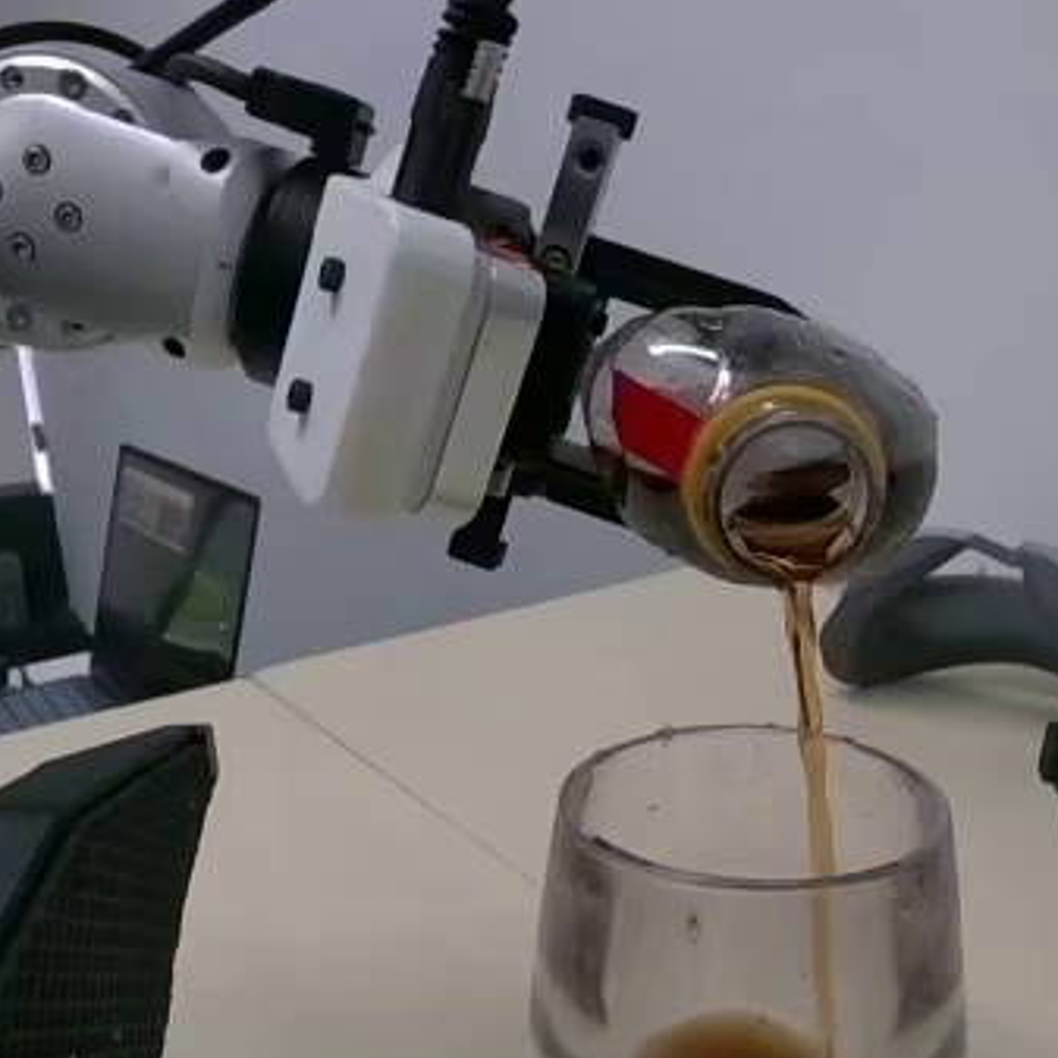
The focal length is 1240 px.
gripper aperture needed for the bottle?
56 mm
